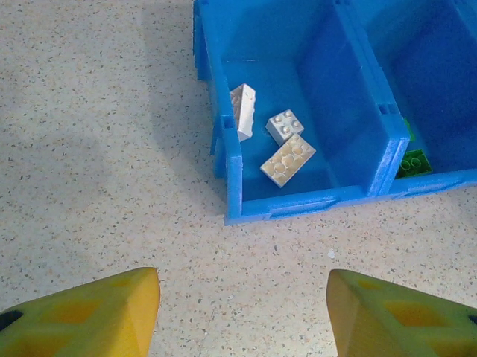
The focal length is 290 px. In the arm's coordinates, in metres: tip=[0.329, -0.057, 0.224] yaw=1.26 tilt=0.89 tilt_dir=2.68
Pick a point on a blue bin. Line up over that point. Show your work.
Blue bin: at (333, 61)
Where the gripper would land: (205, 295)
Offset right in the image: about 0.123 m
Offset up in the image: about 0.238 m
Image right, in the arm's axes = (cos(yaw), sin(yaw)) = (cos(1.26), sin(1.26)) = (0.306, 0.952)
Image up, in the arm's axes = (-sin(yaw), cos(yaw)) = (-0.952, 0.306)
Move = offset right * image right + offset up * image up = 0.123 * (0.306, 0.952) + 0.238 * (-0.952, 0.306) = (-0.189, 0.190) m
Target = tip + move = (0.329, -0.057) + (-0.189, 0.190) = (0.140, 0.133) m
Length of the move = sqrt((-0.189)^2 + 0.190^2) = 0.268 m
Already lined up (within 0.02 m)? 0.268 >= 0.02, so no
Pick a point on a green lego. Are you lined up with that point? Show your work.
Green lego: at (414, 163)
Where the gripper would land: (205, 295)
Offset right in the image: about 0.248 m
Offset up in the image: about 0.152 m
Image right, in the arm's axes = (cos(yaw), sin(yaw)) = (cos(1.26), sin(1.26)) = (0.306, 0.952)
Image up, in the arm's axes = (-sin(yaw), cos(yaw)) = (-0.952, 0.306)
Move = offset right * image right + offset up * image up = 0.248 * (0.306, 0.952) + 0.152 * (-0.952, 0.306) = (-0.069, 0.283) m
Target = tip + move = (0.329, -0.057) + (-0.069, 0.283) = (0.260, 0.226) m
Length of the move = sqrt((-0.069)^2 + 0.283^2) = 0.291 m
Lined up (within 0.02 m)? 0.291 >= 0.02, so no
